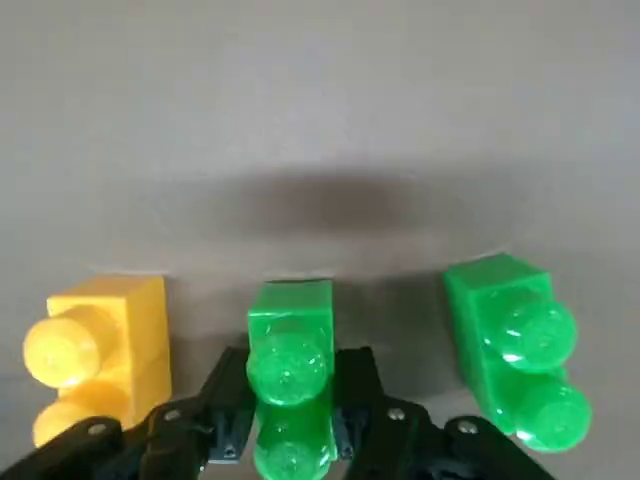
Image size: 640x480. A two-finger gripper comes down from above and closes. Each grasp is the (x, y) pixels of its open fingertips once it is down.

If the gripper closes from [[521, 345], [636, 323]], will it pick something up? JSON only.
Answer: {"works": false, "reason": "finger_hits_object"}

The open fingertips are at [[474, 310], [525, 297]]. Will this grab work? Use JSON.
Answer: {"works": false, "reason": "too_narrow"}

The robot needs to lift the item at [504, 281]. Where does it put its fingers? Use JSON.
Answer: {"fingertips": [[423, 285], [577, 384]]}

